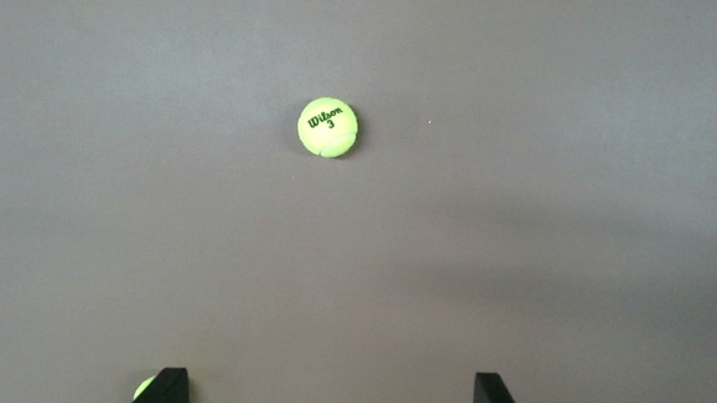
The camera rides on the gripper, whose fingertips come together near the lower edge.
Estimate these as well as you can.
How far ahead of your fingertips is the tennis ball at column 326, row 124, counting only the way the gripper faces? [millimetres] 387 millimetres
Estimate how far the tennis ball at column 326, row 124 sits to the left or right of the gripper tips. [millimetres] 30 millimetres to the left
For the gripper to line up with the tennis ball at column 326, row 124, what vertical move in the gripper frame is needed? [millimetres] 131 millimetres up
